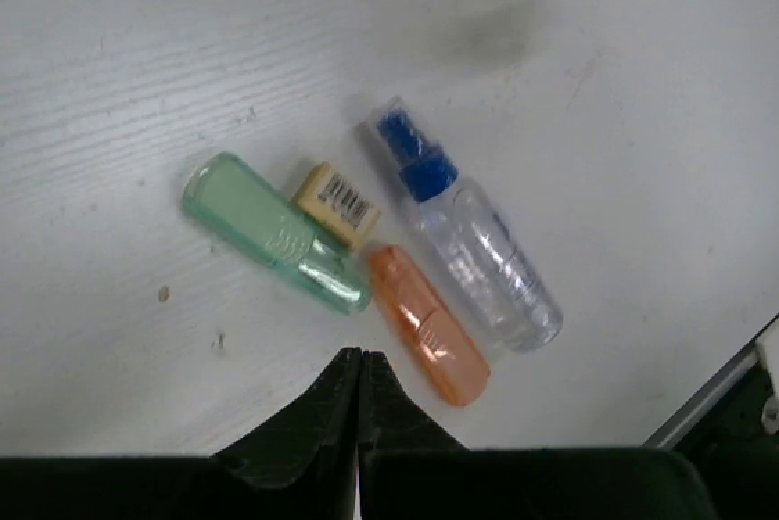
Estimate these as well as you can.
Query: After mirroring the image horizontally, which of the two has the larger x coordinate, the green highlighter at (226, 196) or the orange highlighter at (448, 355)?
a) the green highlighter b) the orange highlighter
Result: a
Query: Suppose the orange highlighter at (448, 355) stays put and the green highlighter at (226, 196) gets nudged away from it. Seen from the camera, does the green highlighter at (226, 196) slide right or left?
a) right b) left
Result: b
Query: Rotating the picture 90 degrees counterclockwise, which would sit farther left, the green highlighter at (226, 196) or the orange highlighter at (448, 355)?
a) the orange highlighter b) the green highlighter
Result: b
